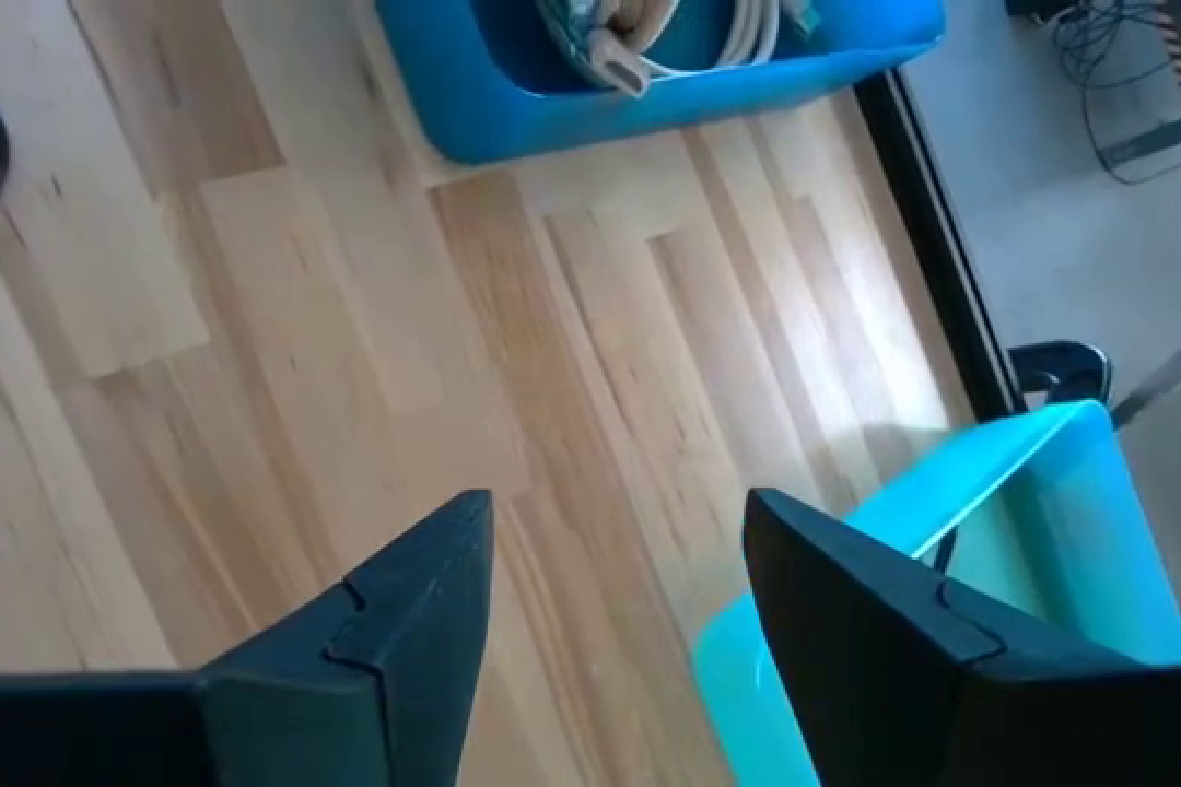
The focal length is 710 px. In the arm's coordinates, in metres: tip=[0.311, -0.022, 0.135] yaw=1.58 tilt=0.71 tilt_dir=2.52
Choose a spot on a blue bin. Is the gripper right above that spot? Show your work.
Blue bin: at (508, 106)
Going straight down, the gripper lands at: (392, 524)
Error right in the image ~ 0.015 m
Error up in the image ~ 0.126 m
Image right, in the arm's axes = (cos(yaw), sin(yaw)) = (cos(1.58), sin(1.58)) = (-0.009, 1.000)
Image up, in the arm's axes = (-sin(yaw), cos(yaw)) = (-1.000, -0.009)
Move = error right * image right + error up * image up = 0.015 * (-0.009, 1.000) + 0.126 * (-1.000, -0.009) = (-0.126, 0.014) m
Goal = tip + move = (0.311, -0.022) + (-0.126, 0.014) = (0.185, -0.008) m
Length of the move = sqrt((-0.126)**2 + 0.014**2) = 0.127 m
Lined up (within 0.02 m)? 0.127 >= 0.02, so no
